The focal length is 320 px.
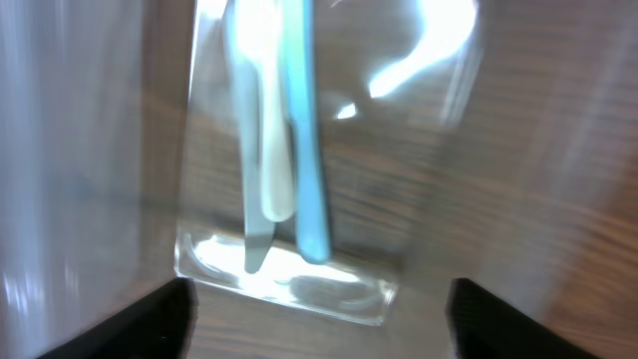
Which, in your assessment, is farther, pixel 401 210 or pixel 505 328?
pixel 401 210

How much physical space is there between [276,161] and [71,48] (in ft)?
0.48

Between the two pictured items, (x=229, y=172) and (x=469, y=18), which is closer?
(x=469, y=18)

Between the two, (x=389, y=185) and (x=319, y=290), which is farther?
(x=319, y=290)

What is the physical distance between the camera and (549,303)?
21.8cm

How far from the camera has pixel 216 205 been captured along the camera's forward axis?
0.22 meters

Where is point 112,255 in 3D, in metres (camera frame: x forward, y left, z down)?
(0.241, 0.153, 0.058)

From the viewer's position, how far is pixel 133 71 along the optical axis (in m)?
0.20

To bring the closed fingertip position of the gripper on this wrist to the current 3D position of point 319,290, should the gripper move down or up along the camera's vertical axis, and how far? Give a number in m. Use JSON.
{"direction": "down", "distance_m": 0.046}

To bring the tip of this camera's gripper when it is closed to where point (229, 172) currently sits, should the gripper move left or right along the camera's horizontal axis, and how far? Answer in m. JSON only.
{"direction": "left", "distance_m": 0.056}

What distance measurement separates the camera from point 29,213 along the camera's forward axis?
0.24 metres

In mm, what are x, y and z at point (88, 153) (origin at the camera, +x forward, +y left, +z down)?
(218, 155, -17)

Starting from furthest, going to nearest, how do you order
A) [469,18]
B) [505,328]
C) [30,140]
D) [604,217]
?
[30,140] → [604,217] → [469,18] → [505,328]

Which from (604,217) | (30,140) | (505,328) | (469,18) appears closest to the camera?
(505,328)

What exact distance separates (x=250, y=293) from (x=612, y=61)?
0.862ft

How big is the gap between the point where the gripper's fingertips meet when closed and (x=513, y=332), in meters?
0.05

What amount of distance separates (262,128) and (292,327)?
154mm

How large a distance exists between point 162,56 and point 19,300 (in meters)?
0.24

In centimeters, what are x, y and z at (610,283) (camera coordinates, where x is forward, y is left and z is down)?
(20.9, -19.2, 6.9)

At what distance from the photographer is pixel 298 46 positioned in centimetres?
17.5

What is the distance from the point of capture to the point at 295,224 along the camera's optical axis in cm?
21.8

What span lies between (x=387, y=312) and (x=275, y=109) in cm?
16.1

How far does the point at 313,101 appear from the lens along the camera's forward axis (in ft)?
0.61

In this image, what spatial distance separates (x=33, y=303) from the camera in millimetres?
263

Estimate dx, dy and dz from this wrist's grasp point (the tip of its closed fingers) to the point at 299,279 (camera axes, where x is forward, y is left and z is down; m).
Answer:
(0.136, 0.012, 0.038)

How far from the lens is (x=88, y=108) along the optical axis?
0.21m

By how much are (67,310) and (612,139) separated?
403mm
